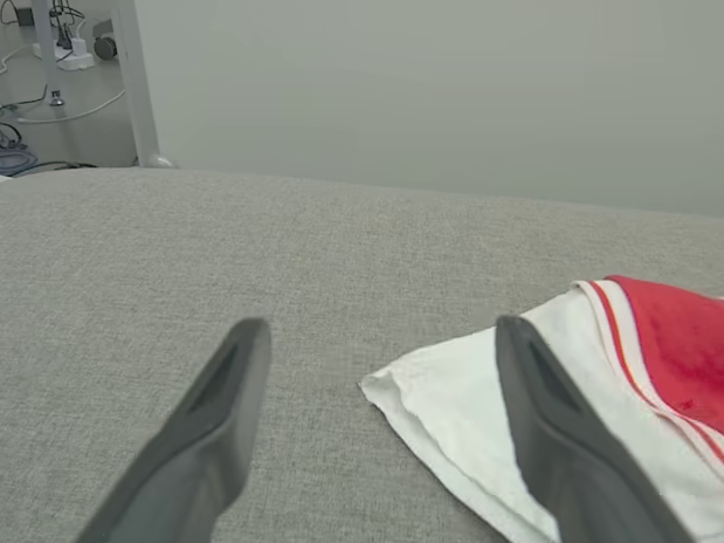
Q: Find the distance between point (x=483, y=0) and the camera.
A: 0.538 m
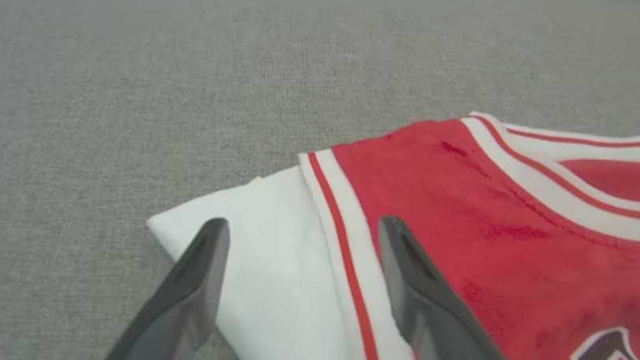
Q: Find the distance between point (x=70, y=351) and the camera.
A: 0.121 m
